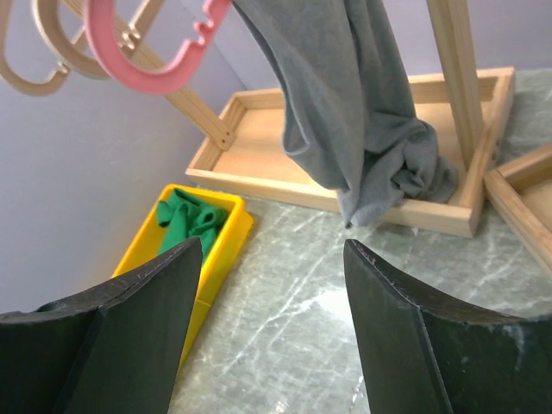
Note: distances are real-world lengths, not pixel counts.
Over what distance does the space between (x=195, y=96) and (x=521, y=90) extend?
1.873ft

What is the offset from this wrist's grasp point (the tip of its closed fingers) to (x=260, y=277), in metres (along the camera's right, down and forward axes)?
(-0.032, 0.101, 0.413)

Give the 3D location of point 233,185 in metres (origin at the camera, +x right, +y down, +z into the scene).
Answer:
(-0.096, -0.038, 0.660)

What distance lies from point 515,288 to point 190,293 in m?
0.384

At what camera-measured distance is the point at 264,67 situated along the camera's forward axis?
31.70 inches

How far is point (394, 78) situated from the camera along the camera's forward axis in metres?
0.411

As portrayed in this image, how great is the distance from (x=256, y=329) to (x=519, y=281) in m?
0.352

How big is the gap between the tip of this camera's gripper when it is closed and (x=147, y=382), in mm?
72

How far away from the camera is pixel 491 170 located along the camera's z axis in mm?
426

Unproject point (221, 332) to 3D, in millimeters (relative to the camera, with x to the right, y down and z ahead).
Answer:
(-99, 206, 548)

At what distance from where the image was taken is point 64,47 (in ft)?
0.840

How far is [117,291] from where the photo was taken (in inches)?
3.40

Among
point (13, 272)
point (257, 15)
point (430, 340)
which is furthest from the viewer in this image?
point (13, 272)

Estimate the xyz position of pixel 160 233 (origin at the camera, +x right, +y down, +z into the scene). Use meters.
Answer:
(-0.259, 0.060, 0.721)

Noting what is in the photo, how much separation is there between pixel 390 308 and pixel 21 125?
688 millimetres

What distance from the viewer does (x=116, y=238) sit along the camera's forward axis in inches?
28.17

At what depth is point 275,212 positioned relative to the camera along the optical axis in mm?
617

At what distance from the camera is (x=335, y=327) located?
456 mm

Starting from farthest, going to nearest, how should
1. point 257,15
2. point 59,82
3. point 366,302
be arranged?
1. point 59,82
2. point 257,15
3. point 366,302

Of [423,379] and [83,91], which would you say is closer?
[423,379]

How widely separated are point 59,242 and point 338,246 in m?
0.523

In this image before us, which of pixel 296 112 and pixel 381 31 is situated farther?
pixel 381 31

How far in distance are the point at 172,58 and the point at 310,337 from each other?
0.646m

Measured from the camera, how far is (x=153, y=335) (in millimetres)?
96

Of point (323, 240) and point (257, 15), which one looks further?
point (323, 240)

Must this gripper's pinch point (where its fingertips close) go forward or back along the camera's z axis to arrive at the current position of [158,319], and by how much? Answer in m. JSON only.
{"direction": "back", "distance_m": 0.050}

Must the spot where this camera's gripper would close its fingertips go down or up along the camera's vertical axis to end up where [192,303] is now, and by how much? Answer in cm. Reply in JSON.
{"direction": "down", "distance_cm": 2.1}
